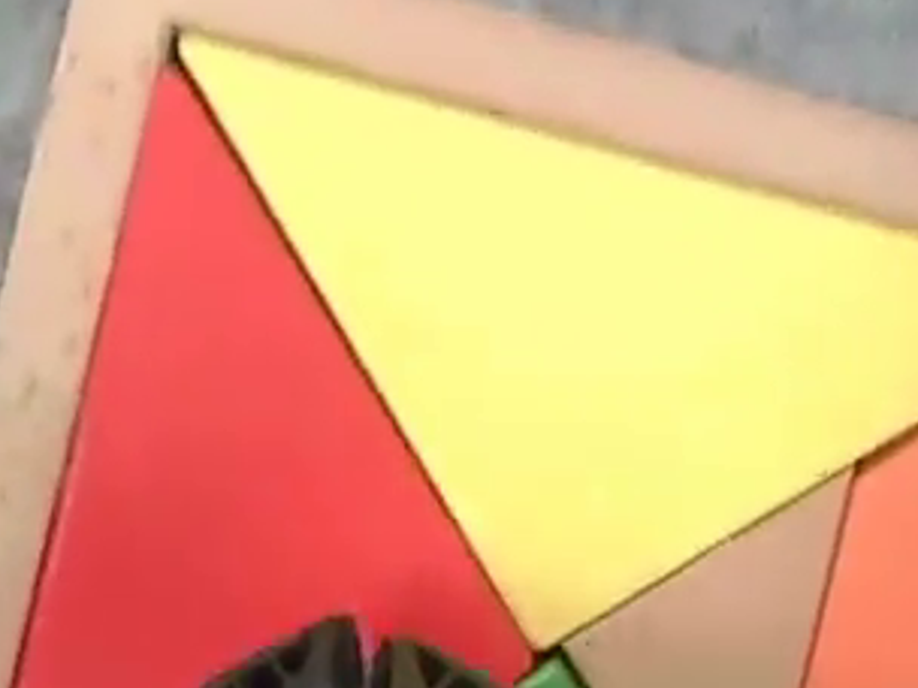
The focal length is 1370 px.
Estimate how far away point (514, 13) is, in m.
0.147
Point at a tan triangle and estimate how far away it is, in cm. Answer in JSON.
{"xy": [693, 671], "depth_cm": 14.0}
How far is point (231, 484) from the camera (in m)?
0.138
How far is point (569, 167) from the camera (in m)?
0.138
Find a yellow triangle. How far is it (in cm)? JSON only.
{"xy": [626, 354], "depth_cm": 13.9}
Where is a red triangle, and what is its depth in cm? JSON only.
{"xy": [249, 499], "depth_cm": 13.8}
